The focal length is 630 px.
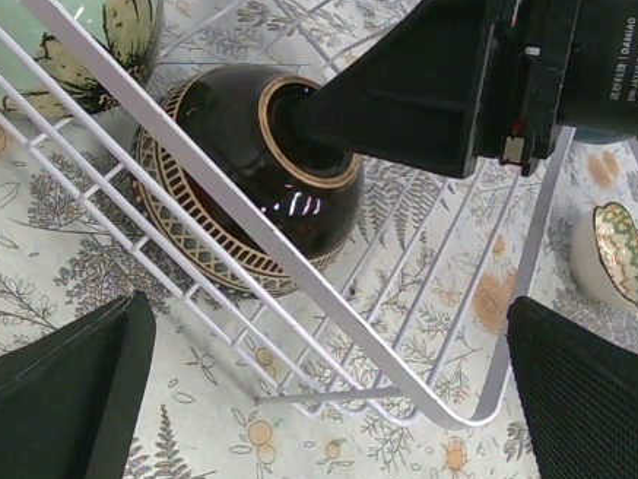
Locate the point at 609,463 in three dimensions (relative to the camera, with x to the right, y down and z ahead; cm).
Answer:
(4.3, 3.3, 9.3)

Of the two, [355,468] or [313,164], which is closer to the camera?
[313,164]

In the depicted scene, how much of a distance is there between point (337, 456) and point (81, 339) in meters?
0.23

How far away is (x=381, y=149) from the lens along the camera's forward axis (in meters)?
0.24

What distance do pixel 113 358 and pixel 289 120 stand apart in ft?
0.50

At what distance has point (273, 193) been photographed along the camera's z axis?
0.821 ft

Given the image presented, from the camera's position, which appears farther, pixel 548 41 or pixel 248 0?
pixel 248 0

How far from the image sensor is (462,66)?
0.22 metres

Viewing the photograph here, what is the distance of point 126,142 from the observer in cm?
31.1

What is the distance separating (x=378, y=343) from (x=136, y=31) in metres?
0.16

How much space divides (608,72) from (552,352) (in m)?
0.15

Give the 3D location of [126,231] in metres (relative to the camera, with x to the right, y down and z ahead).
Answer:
(-0.089, -0.004, 0.293)

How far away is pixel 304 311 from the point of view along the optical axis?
339 mm

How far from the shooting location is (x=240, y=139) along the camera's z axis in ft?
0.82

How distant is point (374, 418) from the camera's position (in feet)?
1.12

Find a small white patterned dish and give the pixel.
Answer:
[619,253]

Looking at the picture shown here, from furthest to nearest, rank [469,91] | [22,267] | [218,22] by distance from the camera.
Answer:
[218,22] > [22,267] > [469,91]

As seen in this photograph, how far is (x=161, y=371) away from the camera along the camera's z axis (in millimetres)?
278

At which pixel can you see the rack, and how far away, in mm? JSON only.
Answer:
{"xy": [397, 378], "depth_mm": 209}
